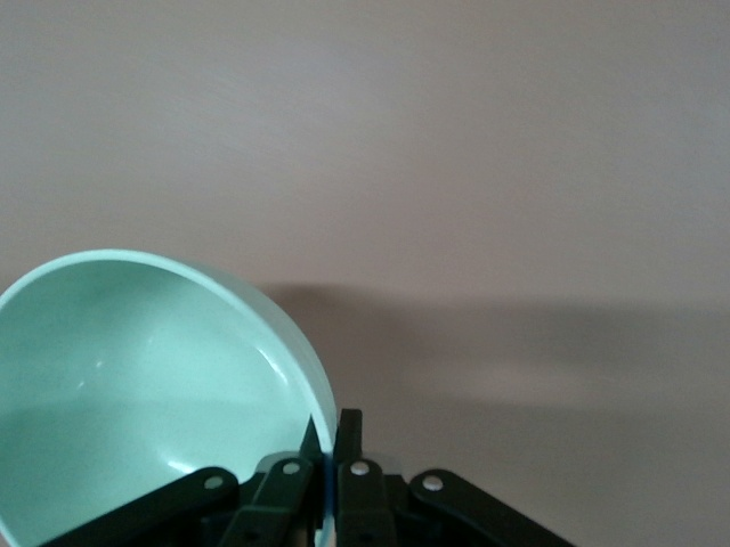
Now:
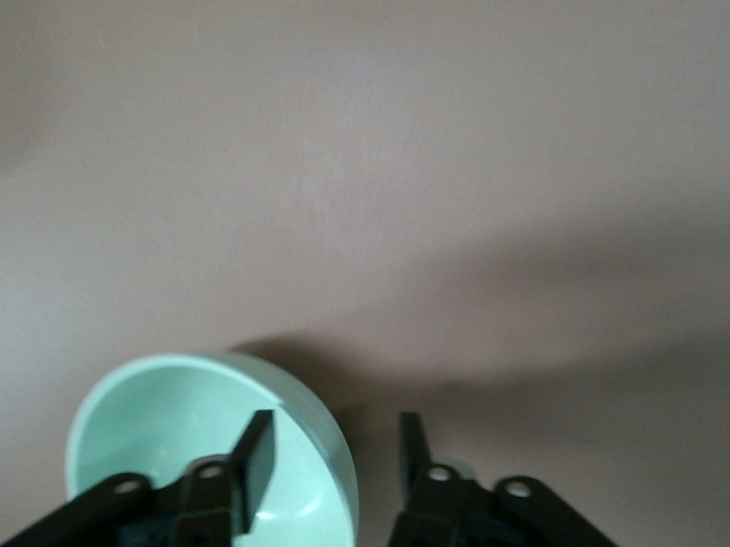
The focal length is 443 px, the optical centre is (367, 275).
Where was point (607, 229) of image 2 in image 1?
[46, 102]
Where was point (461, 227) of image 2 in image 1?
out of view
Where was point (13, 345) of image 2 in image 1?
out of view
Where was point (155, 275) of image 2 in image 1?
out of view
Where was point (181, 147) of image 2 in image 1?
out of view
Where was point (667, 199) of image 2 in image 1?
[86, 94]
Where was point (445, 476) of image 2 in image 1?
on the gripper
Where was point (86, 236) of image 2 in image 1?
out of view
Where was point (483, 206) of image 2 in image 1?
out of view
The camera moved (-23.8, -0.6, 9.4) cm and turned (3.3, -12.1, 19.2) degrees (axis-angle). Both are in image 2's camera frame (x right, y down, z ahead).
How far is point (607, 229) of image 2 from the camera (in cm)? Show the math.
Same point in image 1: (46, 102)
Lens distortion: small
Corrected for the turn = (46, 102) rotated by (-3.3, 12.1, -19.2) degrees = (145, 234)
Parallax in x = 145 - 607 = -462 px
Pixels from centre = 145 - 367 = -222 px
Depth = (focal length * move right - pixels from centre * move ahead) / parallax = (443 * (-23.8) - (-222) * 9.4) / (-462) = (-10543.4 - (-2086.8)) / (-462) = -8456.6 / (-462) = 18.3 cm
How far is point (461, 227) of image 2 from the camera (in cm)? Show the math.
Same point in image 1: out of view, so can't triangulate
Depth ≈ 19.5 cm
